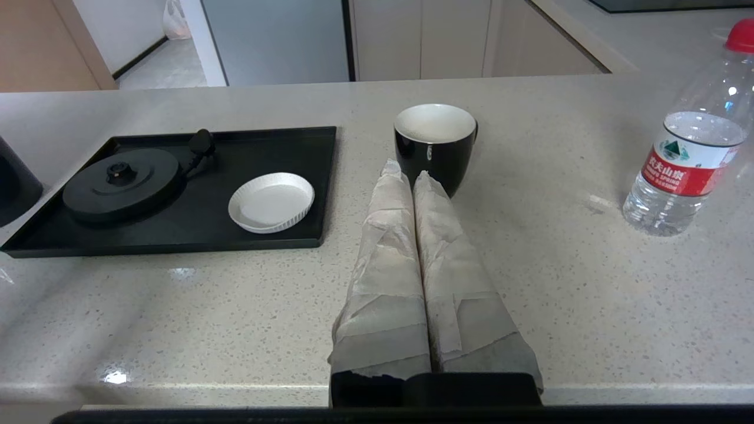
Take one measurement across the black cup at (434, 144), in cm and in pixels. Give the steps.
Actual size ≈ 8.4 cm
Edges: (394, 131), (469, 157)
Size in pixels = √((469 - 394)² + (157 - 131)²) = 79 px
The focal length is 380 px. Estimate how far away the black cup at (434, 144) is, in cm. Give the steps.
Depth = focal length × actual size / size in pixels = 380 × 8.4 / 79 = 40.4 cm
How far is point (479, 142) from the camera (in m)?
0.552
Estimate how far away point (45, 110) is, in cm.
68.6
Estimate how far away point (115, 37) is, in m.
3.235
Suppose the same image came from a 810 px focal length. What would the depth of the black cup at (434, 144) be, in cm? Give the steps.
Depth = focal length × actual size / size in pixels = 810 × 8.4 / 79 = 86.1 cm
